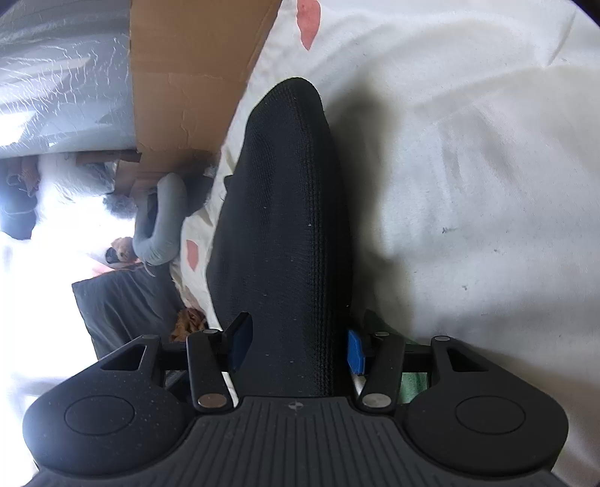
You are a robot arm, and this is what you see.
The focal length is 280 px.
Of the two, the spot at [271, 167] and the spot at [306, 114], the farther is the spot at [271, 167].
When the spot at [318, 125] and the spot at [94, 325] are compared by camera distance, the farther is the spot at [94, 325].
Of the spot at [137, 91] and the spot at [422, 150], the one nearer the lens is the spot at [422, 150].
